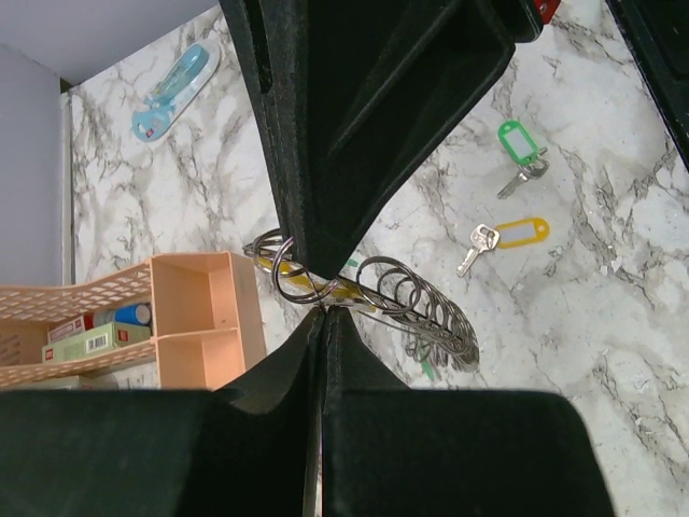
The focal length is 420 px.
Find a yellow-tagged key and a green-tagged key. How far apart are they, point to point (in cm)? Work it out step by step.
Yellow-tagged key: at (532, 231), depth ≈ 37.8 cm
Green-tagged key: at (512, 135), depth ≈ 39.9 cm
Gap in the image plane ≈ 9.3 cm
Depth gap = 39.9 - 37.8 = 2.1 cm
Total distance = sqrt(gap in the image plane^2 + depth gap^2) = sqrt(9.3^2 + 2.1^2) = 9.5 cm
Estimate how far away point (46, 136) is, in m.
0.65
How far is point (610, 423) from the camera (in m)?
0.33
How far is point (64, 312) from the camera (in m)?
0.53
